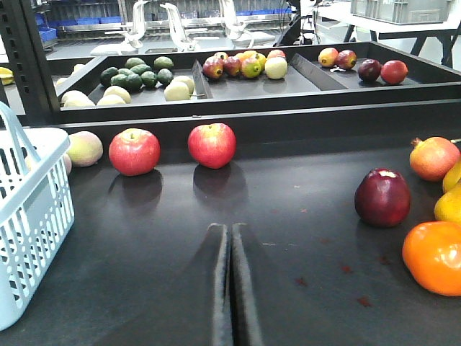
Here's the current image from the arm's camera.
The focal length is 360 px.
From the tips of the fingers, how far forward along the approach axis is the basket handle seen at (13, 126)?
Answer: 11.6 inches.
Lateral offset, tool tip to the basket handle seen at (13, 126)?
Answer: 9.3 inches left.
